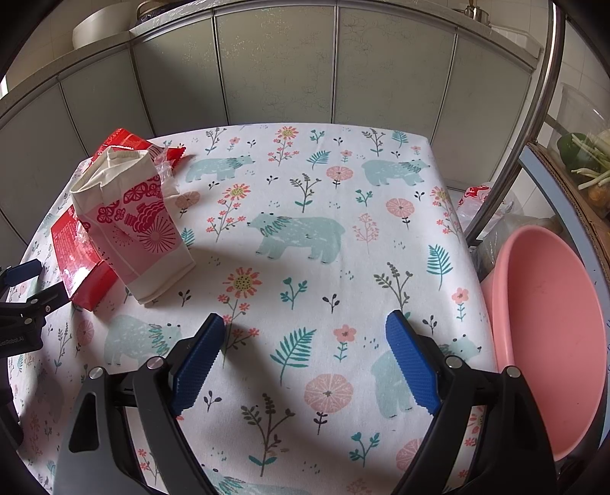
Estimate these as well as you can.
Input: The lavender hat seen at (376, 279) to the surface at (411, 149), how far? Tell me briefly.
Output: This image doesn't seem to have a lavender hat in it.
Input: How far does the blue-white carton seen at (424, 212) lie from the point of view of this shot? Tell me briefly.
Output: I don't see a blue-white carton.
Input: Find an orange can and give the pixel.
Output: I don't see any orange can in this image.
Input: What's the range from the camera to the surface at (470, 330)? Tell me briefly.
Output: Depth: 10.7 cm.
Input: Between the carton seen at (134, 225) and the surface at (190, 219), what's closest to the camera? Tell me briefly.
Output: The carton seen at (134, 225), by the look of it.
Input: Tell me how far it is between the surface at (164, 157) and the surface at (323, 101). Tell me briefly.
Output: roughly 69.0 cm
